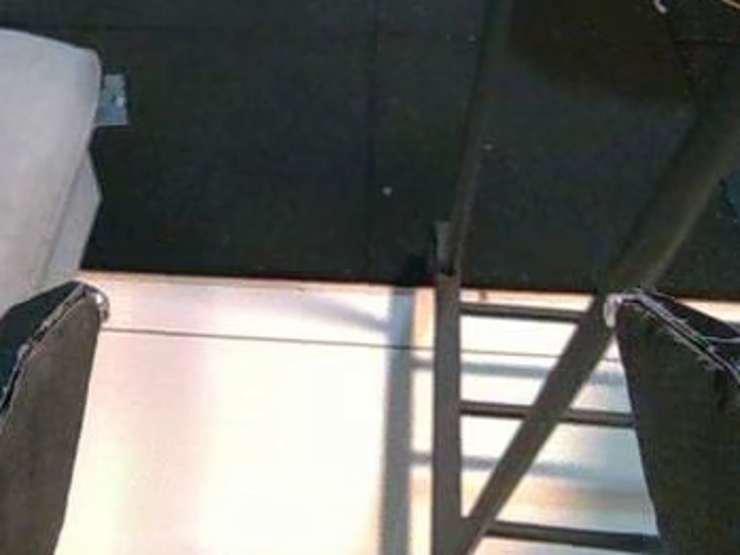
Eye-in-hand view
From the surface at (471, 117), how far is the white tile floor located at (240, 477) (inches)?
About 15.6 inches
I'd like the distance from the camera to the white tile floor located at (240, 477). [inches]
About 32.0 inches
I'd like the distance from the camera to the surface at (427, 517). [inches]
About 31.5 inches
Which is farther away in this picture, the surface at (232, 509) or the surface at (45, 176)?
The surface at (232, 509)
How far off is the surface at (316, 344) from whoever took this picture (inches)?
About 35.1 inches
